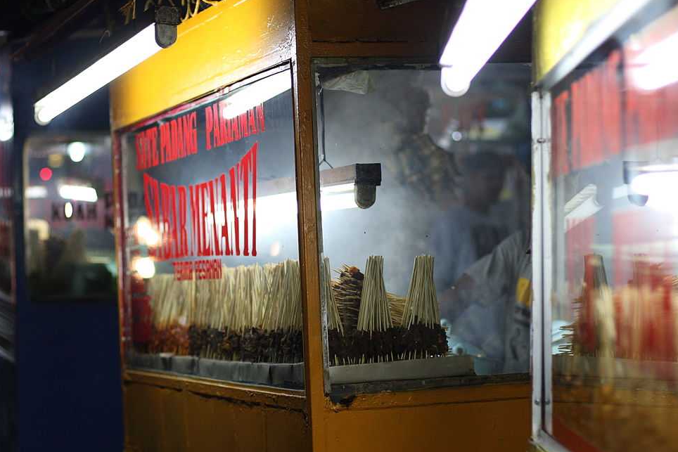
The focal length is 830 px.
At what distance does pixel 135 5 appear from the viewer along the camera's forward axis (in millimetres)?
4266

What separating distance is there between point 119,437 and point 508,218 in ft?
12.9

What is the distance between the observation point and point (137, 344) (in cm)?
484

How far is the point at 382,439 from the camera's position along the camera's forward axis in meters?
3.47

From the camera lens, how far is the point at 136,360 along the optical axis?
482 cm

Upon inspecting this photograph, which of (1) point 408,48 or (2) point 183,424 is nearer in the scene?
(1) point 408,48

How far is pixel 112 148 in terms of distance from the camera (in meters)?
4.90

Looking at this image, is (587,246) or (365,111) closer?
(587,246)

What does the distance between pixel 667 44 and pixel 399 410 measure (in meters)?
2.05

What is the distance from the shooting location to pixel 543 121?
2.72 meters

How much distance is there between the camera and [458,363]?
12.0ft

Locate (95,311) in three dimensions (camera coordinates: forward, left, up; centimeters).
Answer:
(601, 179, -62)

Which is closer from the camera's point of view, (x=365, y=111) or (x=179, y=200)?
(x=365, y=111)

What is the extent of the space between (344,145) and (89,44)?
9.94ft

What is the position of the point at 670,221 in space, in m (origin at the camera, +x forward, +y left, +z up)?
(2.75, -1.08, 0.02)

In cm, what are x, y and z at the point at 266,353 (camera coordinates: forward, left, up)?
(380, 34, -59)

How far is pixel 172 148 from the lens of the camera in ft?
14.5

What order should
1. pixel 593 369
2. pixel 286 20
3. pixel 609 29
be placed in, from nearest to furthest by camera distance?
1. pixel 609 29
2. pixel 593 369
3. pixel 286 20

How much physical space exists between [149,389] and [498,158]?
4869mm

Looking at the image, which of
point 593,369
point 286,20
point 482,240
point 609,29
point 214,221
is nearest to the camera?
point 609,29

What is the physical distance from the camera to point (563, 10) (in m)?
2.43

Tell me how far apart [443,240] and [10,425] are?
3.45 meters

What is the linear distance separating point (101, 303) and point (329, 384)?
3.13 metres
